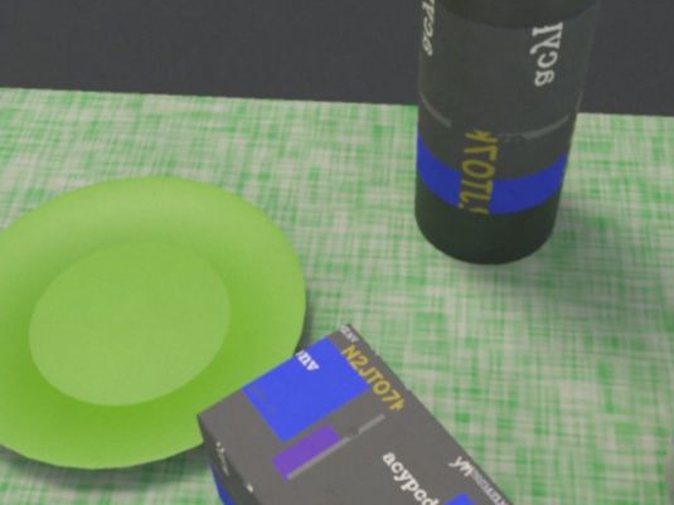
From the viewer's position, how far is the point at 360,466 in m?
0.365

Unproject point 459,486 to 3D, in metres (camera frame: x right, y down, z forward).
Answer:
(0.044, 0.085, 0.359)

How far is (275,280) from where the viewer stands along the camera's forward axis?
50.0 centimetres

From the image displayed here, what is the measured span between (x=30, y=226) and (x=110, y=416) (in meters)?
0.127

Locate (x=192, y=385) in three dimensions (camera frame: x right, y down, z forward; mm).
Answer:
(-68, 63, 469)

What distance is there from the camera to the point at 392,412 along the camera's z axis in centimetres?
38.0

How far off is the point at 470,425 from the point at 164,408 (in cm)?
14.1

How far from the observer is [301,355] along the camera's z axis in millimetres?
398

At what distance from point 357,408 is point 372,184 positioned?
20.2 cm

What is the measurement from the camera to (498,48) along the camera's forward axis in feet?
1.349

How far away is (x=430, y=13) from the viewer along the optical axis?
0.426 metres

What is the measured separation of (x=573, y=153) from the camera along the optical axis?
1.862 feet

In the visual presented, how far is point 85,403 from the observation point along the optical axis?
46.7 cm

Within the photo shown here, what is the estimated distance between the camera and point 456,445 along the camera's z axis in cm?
37.0

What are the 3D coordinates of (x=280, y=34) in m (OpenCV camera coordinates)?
(-0.050, -0.192, 0.884)
